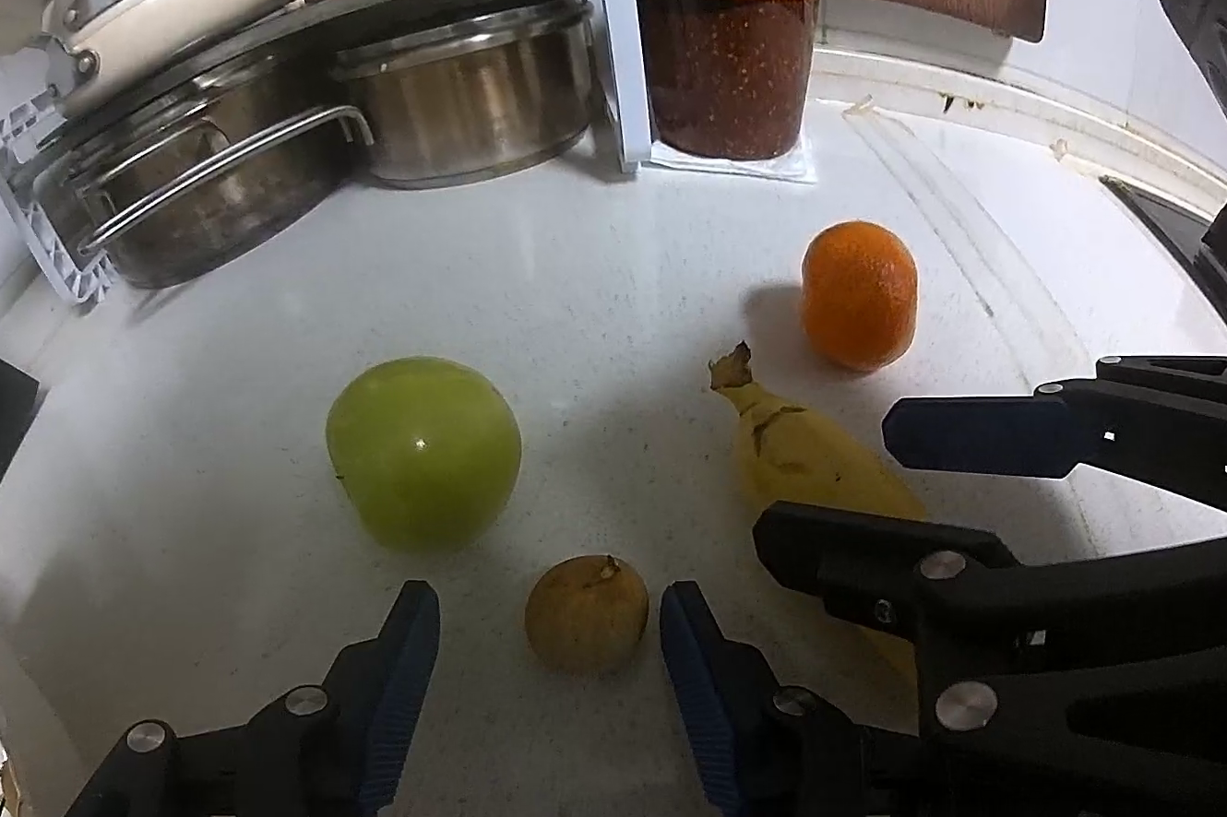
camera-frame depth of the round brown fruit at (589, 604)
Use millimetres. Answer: 109 millimetres
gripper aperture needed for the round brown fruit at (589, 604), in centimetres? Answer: 2.5 centimetres
